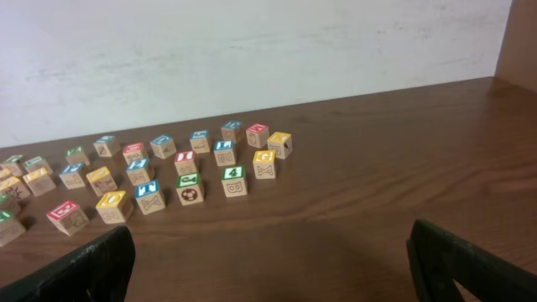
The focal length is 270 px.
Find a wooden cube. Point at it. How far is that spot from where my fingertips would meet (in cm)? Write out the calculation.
Where the fingertips would meet: pixel (265, 249), depth ≈ 9.5 cm
Wooden cube: pixel (149, 198), depth ≈ 35.6 cm
Forward = object depth − fingertip depth = 35.6 − 9.5 = 26.1 cm
Right of the fingertips ≈ -15.2 cm
Down from the fingertips ≈ 2.9 cm
Distance = √(forward² + right² + down²) = √(26.1² + (-15.2)² + 2.9²) = 30.3 cm
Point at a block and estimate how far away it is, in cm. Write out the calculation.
Pixel: (68, 217)
Edges: (59, 205), (77, 231)
Span in the image = √((77 − 59)² + (231 − 205)²) = 32 px
Real span ≈ 4.1 cm
Distance = focal length × real span / span in the image = 270 × 4.1 / 32 = 34.6 cm
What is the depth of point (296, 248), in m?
0.290
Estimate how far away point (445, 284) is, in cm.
8.1
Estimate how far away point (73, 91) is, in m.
0.572
